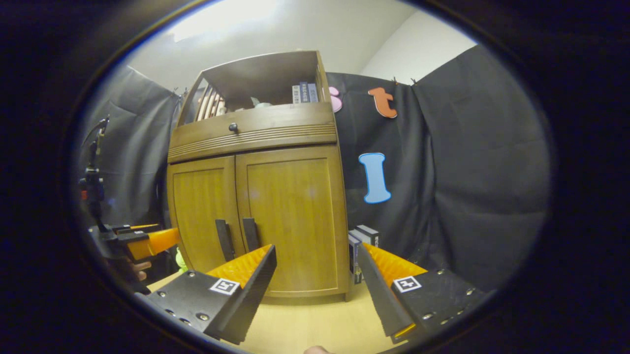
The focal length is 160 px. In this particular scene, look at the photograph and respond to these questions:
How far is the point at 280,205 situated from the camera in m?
0.38

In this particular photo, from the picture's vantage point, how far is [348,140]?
820 millimetres

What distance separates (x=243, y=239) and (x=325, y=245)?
222 millimetres

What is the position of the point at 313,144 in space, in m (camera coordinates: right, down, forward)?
(-0.006, -0.110, 0.409)

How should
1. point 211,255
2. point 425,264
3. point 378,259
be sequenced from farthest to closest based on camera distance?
point 425,264, point 211,255, point 378,259

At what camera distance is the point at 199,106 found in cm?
50.7

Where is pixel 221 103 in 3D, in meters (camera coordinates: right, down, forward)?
(-0.573, -0.531, 0.724)

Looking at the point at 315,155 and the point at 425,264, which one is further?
the point at 425,264

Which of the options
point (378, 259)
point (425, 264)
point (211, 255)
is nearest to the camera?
point (378, 259)

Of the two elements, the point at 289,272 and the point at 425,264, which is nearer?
the point at 289,272

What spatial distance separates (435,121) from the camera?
811 millimetres

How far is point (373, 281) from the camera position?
0.09 metres

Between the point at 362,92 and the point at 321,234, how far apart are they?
3.250 ft

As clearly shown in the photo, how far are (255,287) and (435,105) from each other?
1.35 meters

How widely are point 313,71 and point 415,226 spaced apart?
118.4 cm

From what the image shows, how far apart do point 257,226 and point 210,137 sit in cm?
31.7

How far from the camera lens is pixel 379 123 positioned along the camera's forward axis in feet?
2.79

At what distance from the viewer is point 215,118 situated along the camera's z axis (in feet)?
1.23

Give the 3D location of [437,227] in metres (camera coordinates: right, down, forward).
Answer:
(0.842, 0.373, 0.814)

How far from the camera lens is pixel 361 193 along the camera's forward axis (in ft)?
2.68

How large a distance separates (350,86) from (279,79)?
0.47m

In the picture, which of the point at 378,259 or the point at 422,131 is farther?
the point at 422,131

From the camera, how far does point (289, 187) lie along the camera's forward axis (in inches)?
15.26
